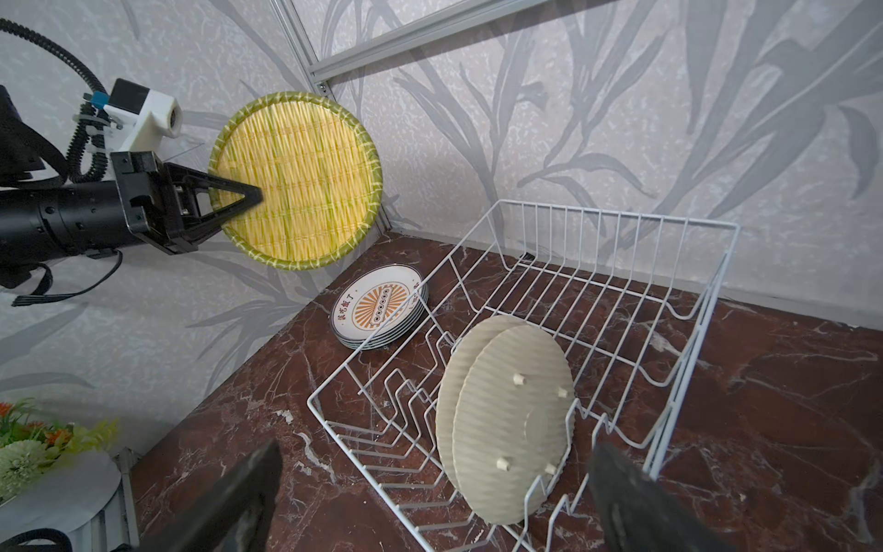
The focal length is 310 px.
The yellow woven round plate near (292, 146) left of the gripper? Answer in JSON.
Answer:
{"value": true}
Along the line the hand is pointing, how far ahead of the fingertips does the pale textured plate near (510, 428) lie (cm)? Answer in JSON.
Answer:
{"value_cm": 13.5}
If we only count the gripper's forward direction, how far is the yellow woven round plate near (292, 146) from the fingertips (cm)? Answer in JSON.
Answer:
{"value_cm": 30.3}
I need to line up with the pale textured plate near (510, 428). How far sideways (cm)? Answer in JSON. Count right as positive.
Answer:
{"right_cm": 7.1}
